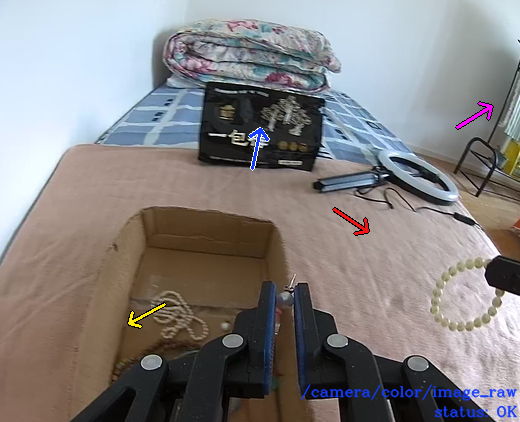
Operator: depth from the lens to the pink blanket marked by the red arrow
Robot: Roughly 406 mm.
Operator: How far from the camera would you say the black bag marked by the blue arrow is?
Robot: Estimated at 475 mm.
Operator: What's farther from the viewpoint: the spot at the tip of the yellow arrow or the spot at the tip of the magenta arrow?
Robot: Probably the spot at the tip of the magenta arrow.
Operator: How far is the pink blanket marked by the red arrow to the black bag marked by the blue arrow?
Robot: Approximately 266 mm.
